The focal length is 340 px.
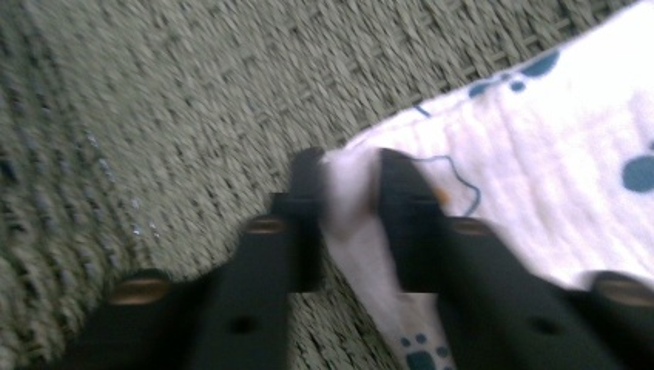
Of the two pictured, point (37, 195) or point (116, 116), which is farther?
point (116, 116)

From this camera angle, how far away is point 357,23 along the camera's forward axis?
12.4cm

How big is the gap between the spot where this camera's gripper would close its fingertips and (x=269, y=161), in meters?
0.043

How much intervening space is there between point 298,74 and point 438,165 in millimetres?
66

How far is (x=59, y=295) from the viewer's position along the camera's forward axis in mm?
114

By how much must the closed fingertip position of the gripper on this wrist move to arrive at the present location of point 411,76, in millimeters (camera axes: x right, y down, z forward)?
(21, -41, 10)

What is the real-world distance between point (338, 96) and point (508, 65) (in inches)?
2.35

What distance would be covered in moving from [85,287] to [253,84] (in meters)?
0.100

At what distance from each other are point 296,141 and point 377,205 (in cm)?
5.4

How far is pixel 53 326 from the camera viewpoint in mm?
109

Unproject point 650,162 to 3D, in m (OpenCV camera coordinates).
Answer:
(0.083, -0.006, 0.085)

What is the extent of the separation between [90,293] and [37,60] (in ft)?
0.360

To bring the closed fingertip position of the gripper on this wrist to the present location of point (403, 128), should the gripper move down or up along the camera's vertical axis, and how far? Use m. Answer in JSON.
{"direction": "up", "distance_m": 0.020}

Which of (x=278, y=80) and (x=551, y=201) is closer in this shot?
(x=551, y=201)

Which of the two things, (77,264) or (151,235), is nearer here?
(77,264)

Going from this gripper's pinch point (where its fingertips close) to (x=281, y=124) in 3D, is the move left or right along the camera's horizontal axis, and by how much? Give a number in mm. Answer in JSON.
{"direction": "left", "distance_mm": 28}

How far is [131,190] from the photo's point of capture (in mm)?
151

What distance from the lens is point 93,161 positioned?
0.501 feet

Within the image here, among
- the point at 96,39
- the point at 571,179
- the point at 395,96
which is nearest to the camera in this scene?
the point at 571,179

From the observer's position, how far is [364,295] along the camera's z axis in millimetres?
101

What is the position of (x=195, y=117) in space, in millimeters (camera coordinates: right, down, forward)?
(-56, -28, 141)

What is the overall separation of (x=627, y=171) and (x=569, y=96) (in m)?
0.025

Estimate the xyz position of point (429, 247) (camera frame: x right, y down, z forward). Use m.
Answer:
(0.023, 0.014, 0.075)

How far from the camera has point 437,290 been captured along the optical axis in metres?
0.071

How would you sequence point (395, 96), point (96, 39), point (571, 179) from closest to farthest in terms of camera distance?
point (571, 179), point (395, 96), point (96, 39)

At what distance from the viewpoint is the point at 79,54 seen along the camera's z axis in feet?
0.496

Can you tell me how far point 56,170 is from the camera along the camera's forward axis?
135 mm
